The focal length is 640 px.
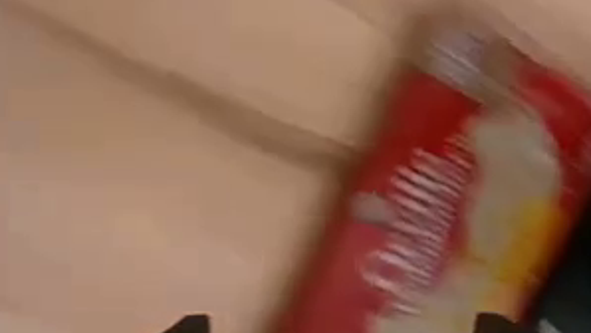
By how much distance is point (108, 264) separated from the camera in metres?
0.206

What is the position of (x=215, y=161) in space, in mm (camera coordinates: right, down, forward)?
(-26, -1, 213)

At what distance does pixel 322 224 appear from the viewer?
23.4 cm

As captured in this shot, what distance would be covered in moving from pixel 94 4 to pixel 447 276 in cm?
15.8

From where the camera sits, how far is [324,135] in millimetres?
227

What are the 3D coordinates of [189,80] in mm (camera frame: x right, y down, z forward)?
(-33, -27, 205)

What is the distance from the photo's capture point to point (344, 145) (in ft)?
0.759

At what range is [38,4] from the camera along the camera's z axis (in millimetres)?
184

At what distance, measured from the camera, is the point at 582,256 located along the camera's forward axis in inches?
10.71

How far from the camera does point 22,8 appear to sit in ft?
0.600

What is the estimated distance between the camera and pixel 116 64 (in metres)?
0.195

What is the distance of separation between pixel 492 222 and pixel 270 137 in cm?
9.7

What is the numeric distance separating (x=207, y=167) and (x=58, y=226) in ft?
0.164

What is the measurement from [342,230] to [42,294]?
0.337ft

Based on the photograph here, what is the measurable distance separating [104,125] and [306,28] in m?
0.073

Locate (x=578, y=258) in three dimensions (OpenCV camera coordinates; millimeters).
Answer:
(120, 39, 272)

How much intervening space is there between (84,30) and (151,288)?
0.276ft

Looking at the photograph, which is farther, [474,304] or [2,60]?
[474,304]

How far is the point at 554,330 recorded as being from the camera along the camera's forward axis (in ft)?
0.893
